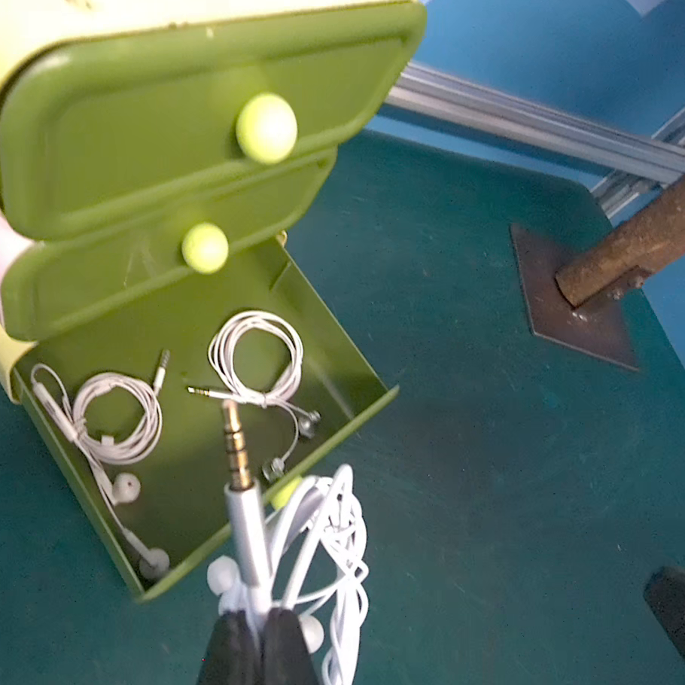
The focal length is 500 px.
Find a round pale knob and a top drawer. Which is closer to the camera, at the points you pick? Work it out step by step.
Round pale knob: pixel (265, 120), depth ≈ 18.3 cm
Top drawer: pixel (114, 130), depth ≈ 15.3 cm
Comparison: 15.3 < 18.3
Closer: top drawer
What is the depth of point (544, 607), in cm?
35.5
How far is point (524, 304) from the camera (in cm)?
50.0
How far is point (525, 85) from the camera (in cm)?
57.5
